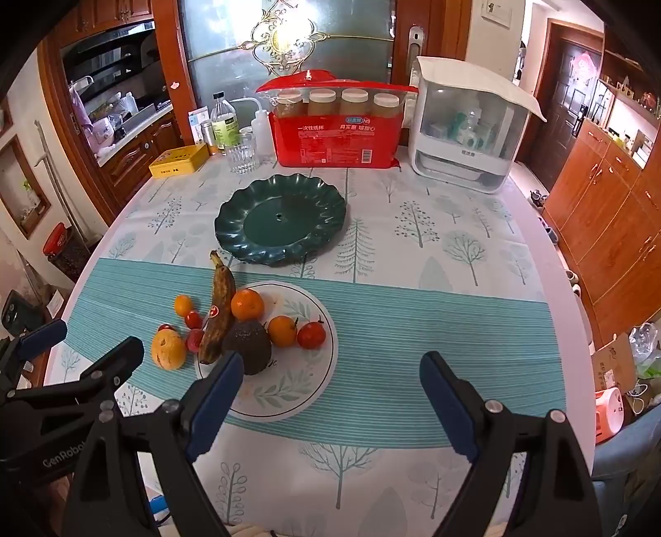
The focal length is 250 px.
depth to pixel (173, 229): 462 mm
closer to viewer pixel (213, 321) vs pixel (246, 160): Pixel (213, 321)
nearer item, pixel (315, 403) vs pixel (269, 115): Pixel (315, 403)
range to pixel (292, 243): 418 mm
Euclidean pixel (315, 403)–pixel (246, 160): 554 mm
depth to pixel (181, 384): 290 mm
